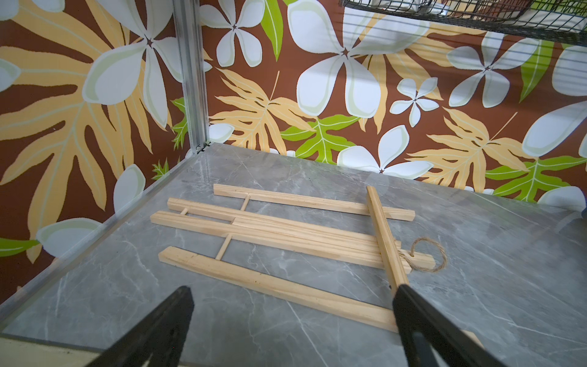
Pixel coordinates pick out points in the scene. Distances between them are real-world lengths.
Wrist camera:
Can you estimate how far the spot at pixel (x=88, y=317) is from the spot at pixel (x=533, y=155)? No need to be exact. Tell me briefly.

I get 80 centimeters.

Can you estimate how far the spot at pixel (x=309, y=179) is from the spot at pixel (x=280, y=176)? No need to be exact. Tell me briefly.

I get 6 centimeters.

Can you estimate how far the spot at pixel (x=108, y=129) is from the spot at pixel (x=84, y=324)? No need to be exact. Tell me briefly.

I get 24 centimeters.

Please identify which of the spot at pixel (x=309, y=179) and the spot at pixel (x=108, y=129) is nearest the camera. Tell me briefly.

Closer: the spot at pixel (x=108, y=129)

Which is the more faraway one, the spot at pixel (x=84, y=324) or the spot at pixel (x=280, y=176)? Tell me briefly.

My answer is the spot at pixel (x=280, y=176).

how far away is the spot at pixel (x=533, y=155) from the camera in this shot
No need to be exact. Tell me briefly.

It's roughly 46 centimeters from the lens.

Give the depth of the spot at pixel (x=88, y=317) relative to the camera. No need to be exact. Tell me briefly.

19 centimeters, roughly.

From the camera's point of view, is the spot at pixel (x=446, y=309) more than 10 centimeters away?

yes

